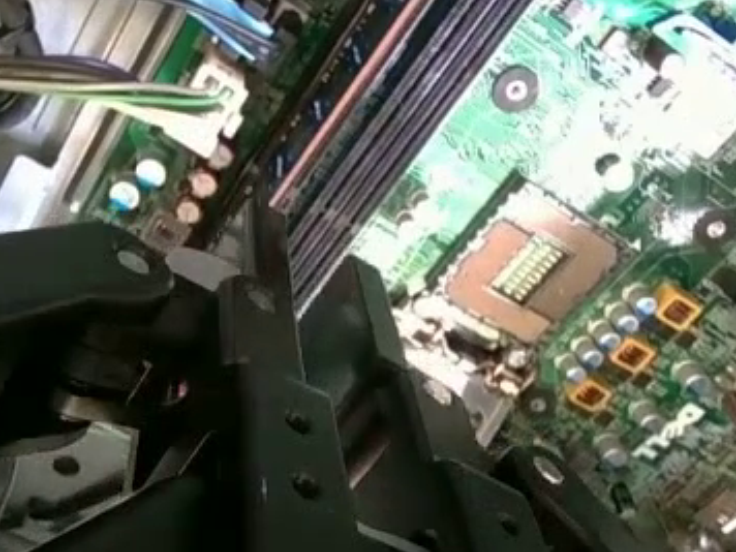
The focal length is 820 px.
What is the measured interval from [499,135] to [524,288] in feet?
0.160

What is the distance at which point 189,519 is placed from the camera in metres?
0.078

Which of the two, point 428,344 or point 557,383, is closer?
point 428,344

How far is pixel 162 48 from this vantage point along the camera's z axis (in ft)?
0.676

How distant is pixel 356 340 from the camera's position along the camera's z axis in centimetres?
13.0

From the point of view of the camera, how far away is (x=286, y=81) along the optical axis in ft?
0.668

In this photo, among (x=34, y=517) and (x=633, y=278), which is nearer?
(x=633, y=278)

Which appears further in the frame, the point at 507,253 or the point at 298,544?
the point at 507,253

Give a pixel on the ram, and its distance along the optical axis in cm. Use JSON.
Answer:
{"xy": [385, 58], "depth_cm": 17.1}

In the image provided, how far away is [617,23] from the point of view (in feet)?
0.693

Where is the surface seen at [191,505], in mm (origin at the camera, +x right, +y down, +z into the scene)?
(-18, 23, 80)

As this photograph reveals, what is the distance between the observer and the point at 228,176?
212 mm

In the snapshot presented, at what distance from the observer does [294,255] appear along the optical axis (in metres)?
0.227

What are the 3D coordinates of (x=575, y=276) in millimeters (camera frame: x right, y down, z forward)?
(59, 0, 245)

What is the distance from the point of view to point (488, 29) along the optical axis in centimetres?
20.2

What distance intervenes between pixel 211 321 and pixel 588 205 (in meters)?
0.152

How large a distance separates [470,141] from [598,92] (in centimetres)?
3.4

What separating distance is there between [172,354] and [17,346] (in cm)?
2.5
